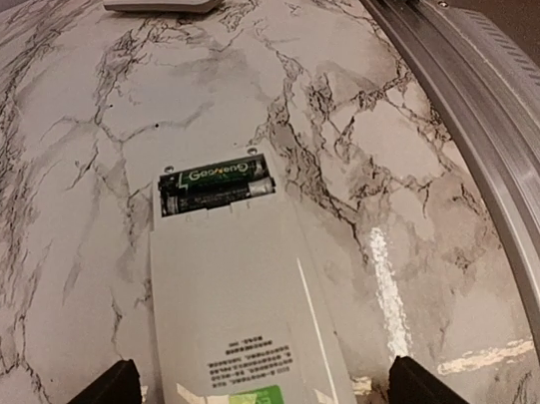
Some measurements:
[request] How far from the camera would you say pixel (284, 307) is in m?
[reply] 0.101
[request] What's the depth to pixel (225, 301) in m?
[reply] 0.104
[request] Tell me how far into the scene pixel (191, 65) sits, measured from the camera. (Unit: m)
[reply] 0.212
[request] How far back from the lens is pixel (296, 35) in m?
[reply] 0.230
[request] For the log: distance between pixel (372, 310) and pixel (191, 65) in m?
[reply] 0.188
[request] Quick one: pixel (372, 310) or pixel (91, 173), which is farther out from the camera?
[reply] pixel (91, 173)
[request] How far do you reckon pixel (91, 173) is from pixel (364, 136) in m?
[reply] 0.142
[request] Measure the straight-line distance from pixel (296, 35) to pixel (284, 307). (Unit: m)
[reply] 0.203
